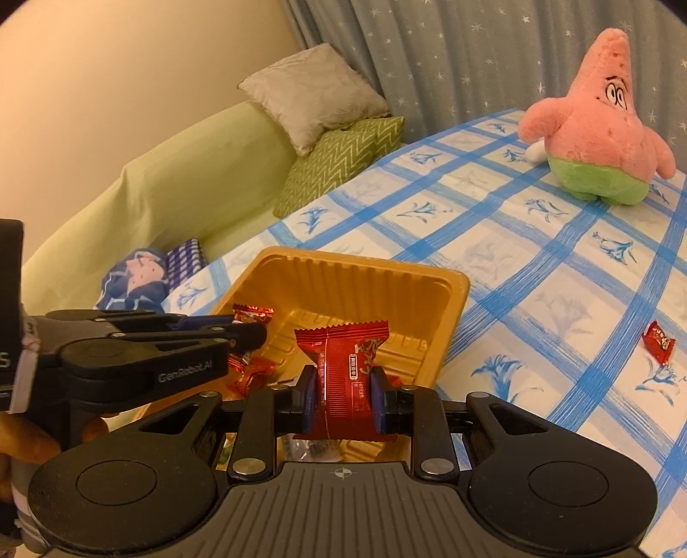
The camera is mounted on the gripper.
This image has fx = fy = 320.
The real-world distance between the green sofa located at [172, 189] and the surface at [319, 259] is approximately 101.2 centimetres.
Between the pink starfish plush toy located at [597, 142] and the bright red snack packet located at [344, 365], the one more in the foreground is the bright red snack packet.
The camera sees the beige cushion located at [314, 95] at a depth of 98.6 centimetres.
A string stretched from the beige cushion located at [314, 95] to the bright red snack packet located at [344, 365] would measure 114.2 centimetres.
